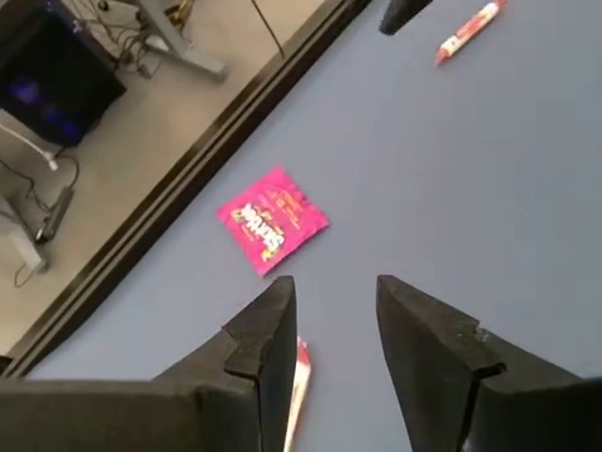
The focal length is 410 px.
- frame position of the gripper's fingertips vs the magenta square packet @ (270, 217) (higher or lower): Lower.
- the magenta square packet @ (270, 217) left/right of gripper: Left.
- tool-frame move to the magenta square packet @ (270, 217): Left: 0.034 m; down: 0.058 m; forward: 0.246 m.
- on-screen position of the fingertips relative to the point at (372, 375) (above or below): Above.
